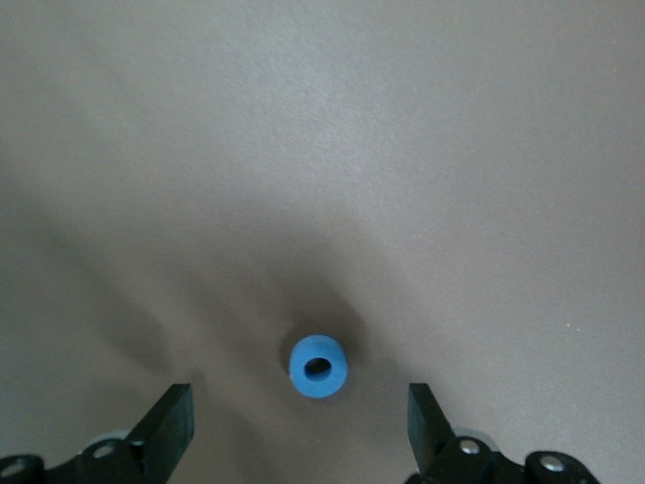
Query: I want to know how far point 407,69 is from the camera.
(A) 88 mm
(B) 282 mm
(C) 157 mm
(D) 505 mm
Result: C
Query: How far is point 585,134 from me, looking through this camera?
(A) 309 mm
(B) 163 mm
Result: B
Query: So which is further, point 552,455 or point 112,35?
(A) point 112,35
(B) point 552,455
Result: A
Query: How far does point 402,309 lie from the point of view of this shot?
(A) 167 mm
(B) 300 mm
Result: A
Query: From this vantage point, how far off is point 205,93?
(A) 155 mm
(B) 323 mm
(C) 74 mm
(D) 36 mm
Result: A
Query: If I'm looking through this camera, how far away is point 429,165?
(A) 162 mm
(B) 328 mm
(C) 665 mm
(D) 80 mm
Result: A
